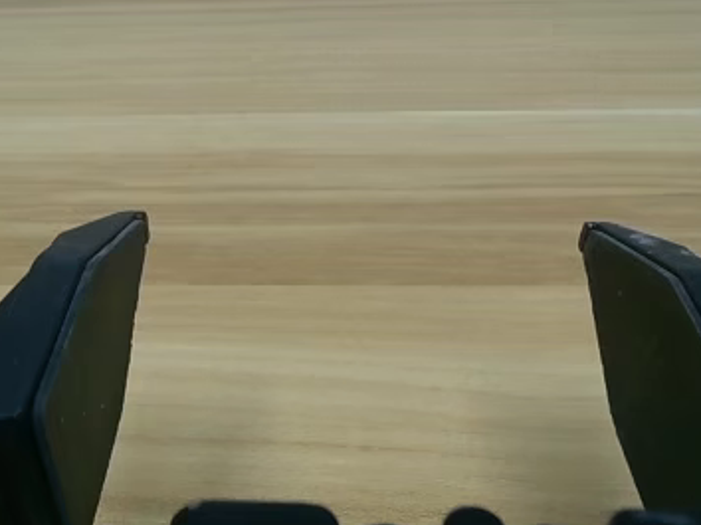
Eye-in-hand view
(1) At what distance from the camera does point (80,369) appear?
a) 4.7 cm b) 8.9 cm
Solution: b
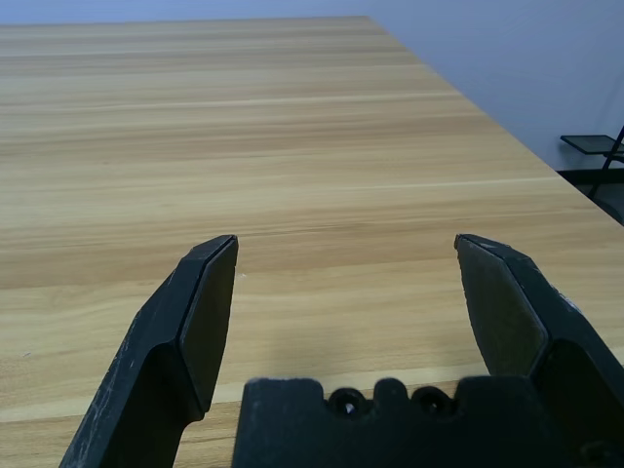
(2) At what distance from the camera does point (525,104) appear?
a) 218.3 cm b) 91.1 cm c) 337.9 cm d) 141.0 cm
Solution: d
